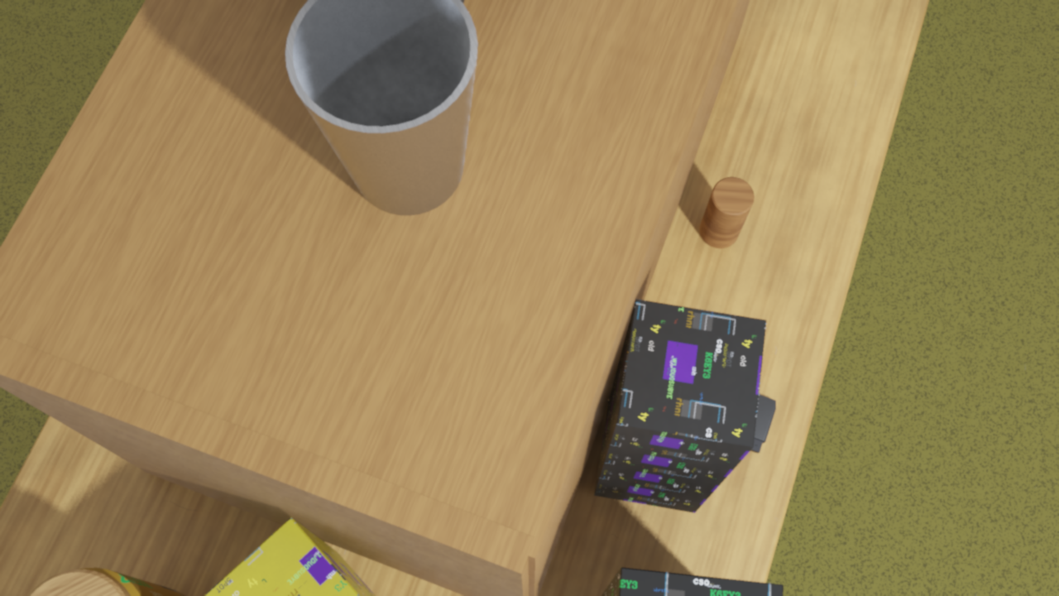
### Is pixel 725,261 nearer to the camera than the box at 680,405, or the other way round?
the box at 680,405

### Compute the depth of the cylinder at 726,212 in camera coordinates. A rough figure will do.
31 in

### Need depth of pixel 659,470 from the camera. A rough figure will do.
26 in

